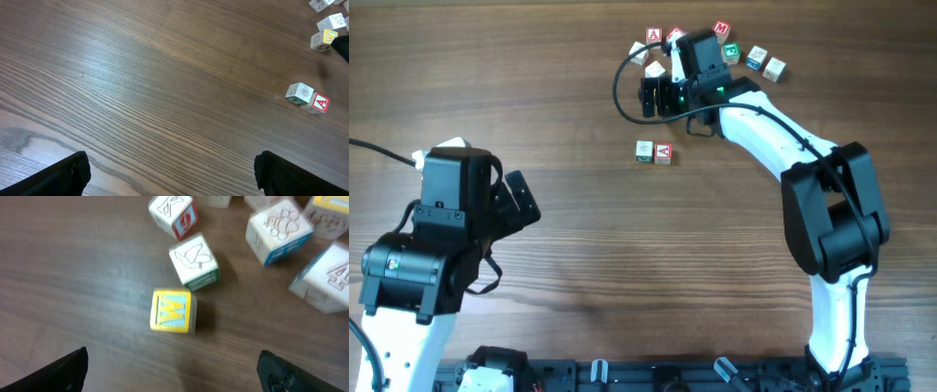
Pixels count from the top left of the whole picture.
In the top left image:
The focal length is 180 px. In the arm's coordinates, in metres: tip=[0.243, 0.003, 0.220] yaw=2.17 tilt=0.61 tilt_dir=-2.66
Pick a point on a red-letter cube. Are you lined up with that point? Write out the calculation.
Red-letter cube: at (319, 102)
Spot straight below the gripper: (163, 135)
Offset right in the picture ≈ 0.288 m
Offset up in the picture ≈ 0.062 m
Picture right, in the arm's axes = (cos(yaw), sin(yaw)) = (cos(2.17), sin(2.17)) = (-0.564, 0.826)
Picture up, in the arm's axes = (-sin(yaw), cos(yaw)) = (-0.826, -0.564)
Move = offset right * picture right + offset up * picture up = 0.288 * (-0.564, 0.826) + 0.062 * (-0.826, -0.564) = (-0.214, 0.203) m
Goal = tip + move = (0.243, 0.003) + (-0.214, 0.203) = (0.029, 0.206) m
Distance to move = sqrt((-0.214)^2 + 0.203^2) = 0.295 m
Lined up (within 0.02 m)? 0.295 >= 0.02, so no
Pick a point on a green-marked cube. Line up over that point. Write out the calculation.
Green-marked cube: at (299, 93)
Spot straight below the gripper: (163, 135)
Offset right in the picture ≈ 0.251 m
Offset up in the picture ≈ 0.079 m
Picture right, in the arm's axes = (cos(yaw), sin(yaw)) = (cos(2.17), sin(2.17)) = (-0.564, 0.826)
Picture up, in the arm's axes = (-sin(yaw), cos(yaw)) = (-0.826, -0.564)
Move = offset right * picture right + offset up * picture up = 0.251 * (-0.564, 0.826) + 0.079 * (-0.826, -0.564) = (-0.207, 0.163) m
Goal = tip + move = (0.243, 0.003) + (-0.207, 0.163) = (0.036, 0.166) m
Distance to move = sqrt((-0.207)^2 + 0.163^2) = 0.263 m
Lined up before the move (within 0.02 m)? 0.263 >= 0.02, so no
